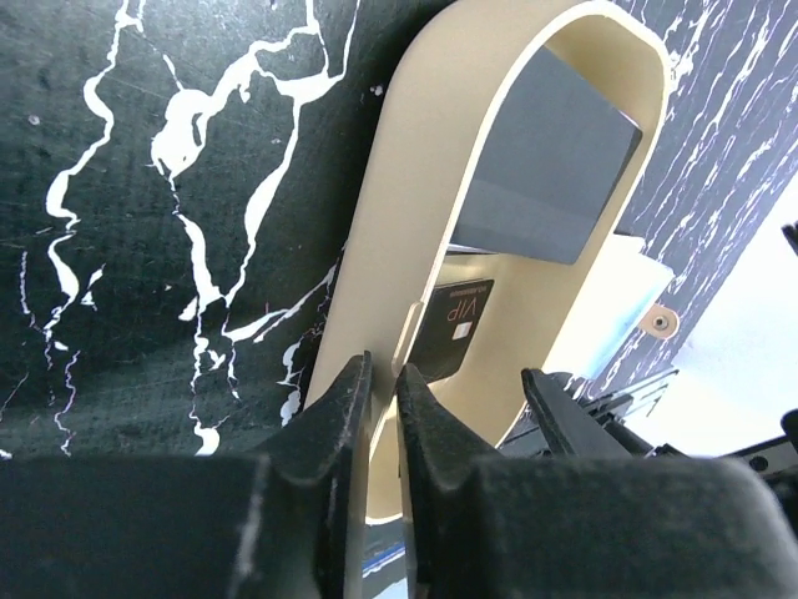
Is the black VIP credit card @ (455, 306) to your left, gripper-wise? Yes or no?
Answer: No
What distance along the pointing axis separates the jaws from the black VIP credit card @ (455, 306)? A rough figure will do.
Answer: 2 in or so.
